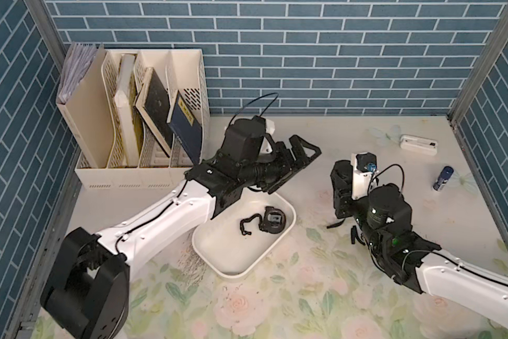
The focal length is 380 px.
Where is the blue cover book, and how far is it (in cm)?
(187, 131), 105.1 cm
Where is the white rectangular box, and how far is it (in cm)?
(429, 146), 113.9 cm
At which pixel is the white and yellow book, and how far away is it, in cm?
(125, 98), 89.5 cm
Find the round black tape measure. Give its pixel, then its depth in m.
(273, 220), 0.957 m
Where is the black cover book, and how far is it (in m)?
(152, 104), 1.013 m
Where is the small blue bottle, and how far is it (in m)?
(447, 172), 0.992 m
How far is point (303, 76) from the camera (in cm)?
115.4
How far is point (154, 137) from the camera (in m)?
1.057
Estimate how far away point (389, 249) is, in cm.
65.9
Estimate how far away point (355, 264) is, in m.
0.925
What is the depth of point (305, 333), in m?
0.825
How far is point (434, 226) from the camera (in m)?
1.009
